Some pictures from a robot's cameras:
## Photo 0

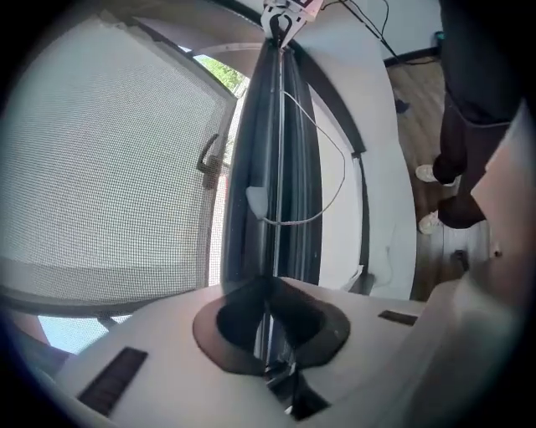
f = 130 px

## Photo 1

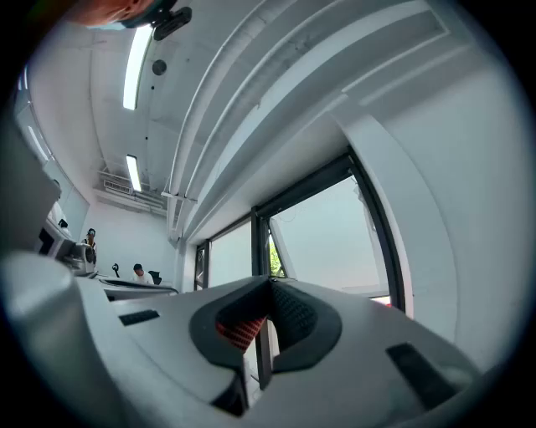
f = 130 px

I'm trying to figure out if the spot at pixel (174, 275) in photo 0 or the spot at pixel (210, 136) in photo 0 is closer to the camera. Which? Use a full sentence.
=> Of the spot at pixel (174, 275) in photo 0 and the spot at pixel (210, 136) in photo 0, the one in front from the camera's view is the spot at pixel (174, 275) in photo 0.
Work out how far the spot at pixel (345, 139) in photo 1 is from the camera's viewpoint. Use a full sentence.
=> In camera coordinates, the spot at pixel (345, 139) in photo 1 has a depth of 22.0in.
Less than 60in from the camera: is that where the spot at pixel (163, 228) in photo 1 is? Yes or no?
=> no
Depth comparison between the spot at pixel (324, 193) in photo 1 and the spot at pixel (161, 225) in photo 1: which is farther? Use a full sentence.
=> Between the spot at pixel (324, 193) in photo 1 and the spot at pixel (161, 225) in photo 1, the more distant from the lens is the spot at pixel (161, 225) in photo 1.
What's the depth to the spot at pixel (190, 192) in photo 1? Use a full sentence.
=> Measured from the camera, the spot at pixel (190, 192) in photo 1 is 48.8in away.
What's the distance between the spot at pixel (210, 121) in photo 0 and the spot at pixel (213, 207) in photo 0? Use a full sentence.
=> The straight-line distance between the spot at pixel (210, 121) in photo 0 and the spot at pixel (213, 207) in photo 0 is 13.0in.
